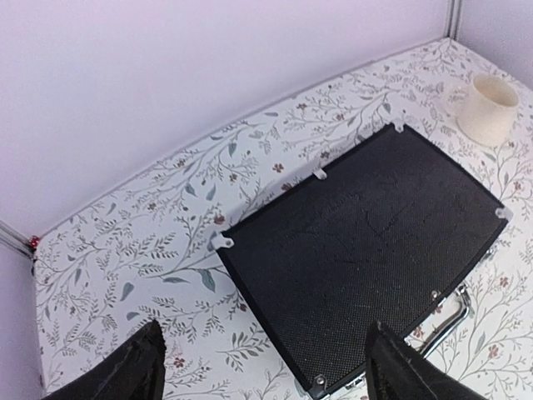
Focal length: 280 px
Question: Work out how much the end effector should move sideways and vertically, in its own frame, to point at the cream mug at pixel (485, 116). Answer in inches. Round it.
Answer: Right 13in, up 2in.

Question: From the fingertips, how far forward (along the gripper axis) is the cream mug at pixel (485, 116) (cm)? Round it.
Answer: 29cm.

